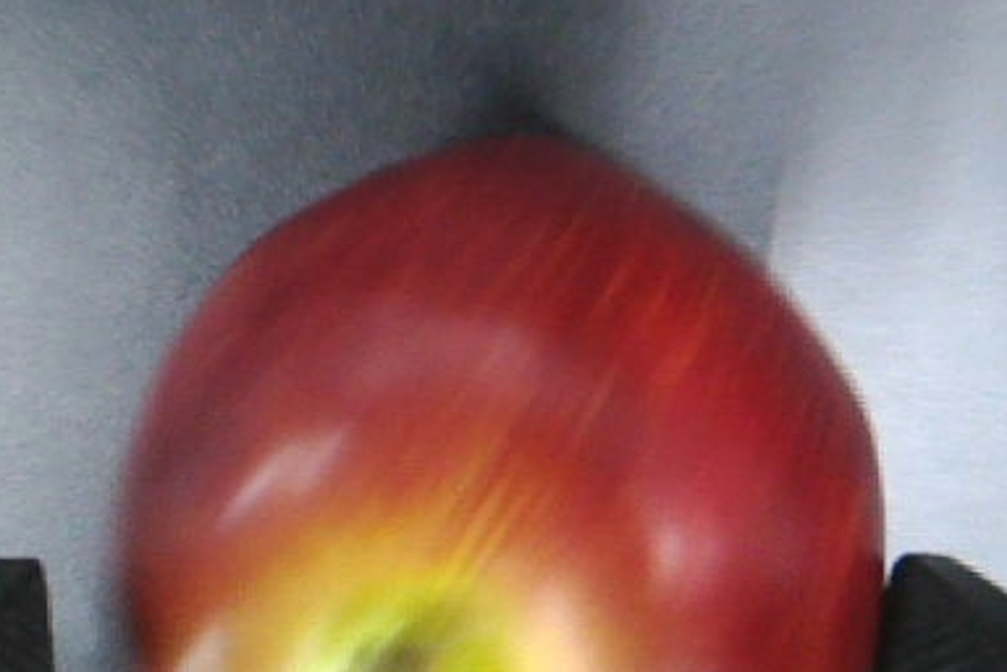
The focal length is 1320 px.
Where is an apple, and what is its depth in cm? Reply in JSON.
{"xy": [504, 494], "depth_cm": 10.1}
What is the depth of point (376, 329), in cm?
10.6
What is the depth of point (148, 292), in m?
0.179
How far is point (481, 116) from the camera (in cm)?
16.6
